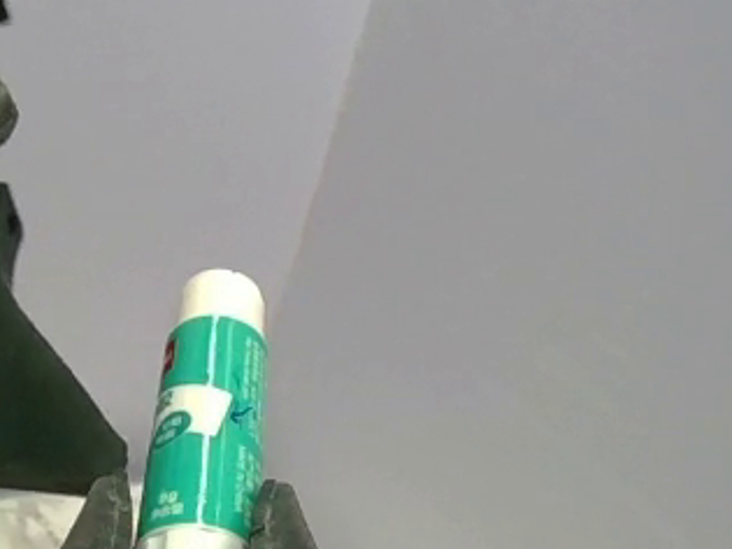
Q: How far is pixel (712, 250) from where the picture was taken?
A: about 586 mm
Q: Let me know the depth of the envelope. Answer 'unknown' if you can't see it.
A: unknown
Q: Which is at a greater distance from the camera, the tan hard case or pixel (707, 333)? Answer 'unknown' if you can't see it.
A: unknown
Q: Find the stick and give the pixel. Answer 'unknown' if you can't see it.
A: (201, 450)
